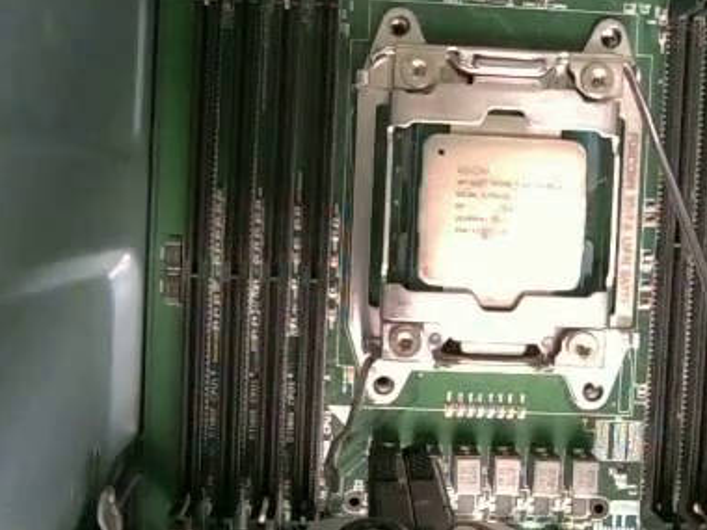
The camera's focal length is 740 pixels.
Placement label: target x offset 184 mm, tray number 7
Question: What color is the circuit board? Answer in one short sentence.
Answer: The circuit board is green.

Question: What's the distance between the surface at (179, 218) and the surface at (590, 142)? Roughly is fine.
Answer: Approximately 11 centimeters.

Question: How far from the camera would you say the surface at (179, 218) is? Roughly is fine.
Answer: Approximately 20 centimeters.

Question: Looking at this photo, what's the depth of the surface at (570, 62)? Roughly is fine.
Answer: Approximately 19 centimeters.

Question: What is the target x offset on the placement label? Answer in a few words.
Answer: 184 mm

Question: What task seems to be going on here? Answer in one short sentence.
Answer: Someone or something seems to be working on a computer motherboard, perhaps installing or removing parts.

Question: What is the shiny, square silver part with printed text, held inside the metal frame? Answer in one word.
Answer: CPU

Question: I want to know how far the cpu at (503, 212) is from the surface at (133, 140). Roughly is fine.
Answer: Approximately 10 centimeters.

